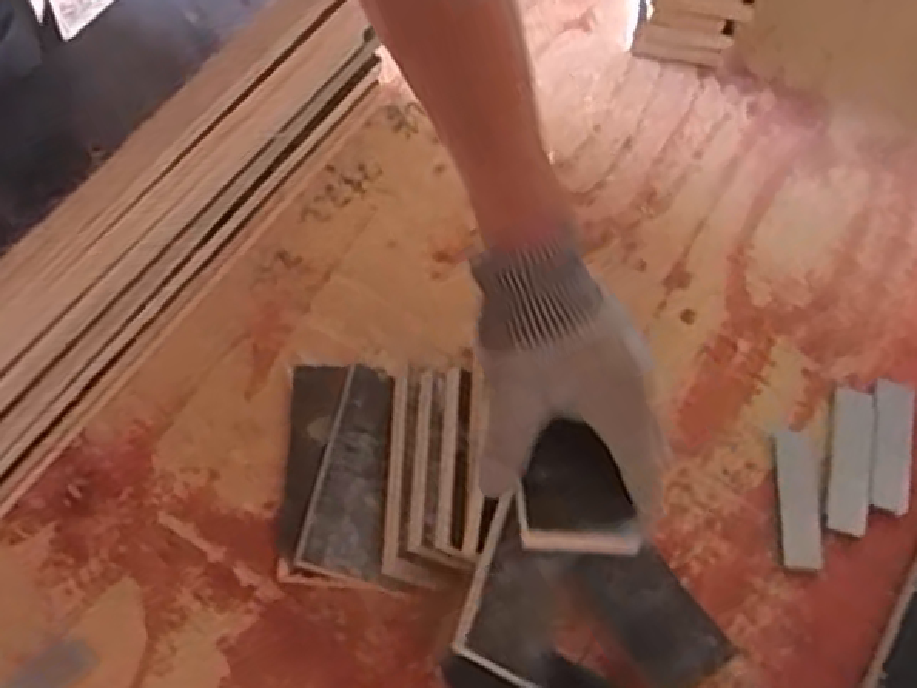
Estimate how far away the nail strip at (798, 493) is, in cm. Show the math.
Edge pixels: (797, 431), (798, 573)
True size: about 10.0 cm
Size in the image = sqrt((798 - 797)^2 + (573 - 431)^2) = 142 px
Focal length: about 930 px
Distance from the camera = focal length * true size / size in the image = 930 * 10.0 / 142 = 65.5 cm
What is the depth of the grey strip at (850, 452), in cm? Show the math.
Edge pixels: (853, 388), (845, 536)
True size: about 10.7 cm
Size in the image = sqrt((853 - 845)^2 + (536 - 388)^2) = 148 px
Distance from the camera = focal length * true size / size in the image = 930 * 10.7 / 148 = 67.2 cm
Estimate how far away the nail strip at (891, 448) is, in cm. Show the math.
Edge pixels: (895, 382), (892, 516)
True size: about 9.7 cm
Size in the image = sqrt((895 - 892)^2 + (516 - 382)^2) = 134 px
Distance from the camera = focal length * true size / size in the image = 930 * 9.7 / 134 = 67.3 cm
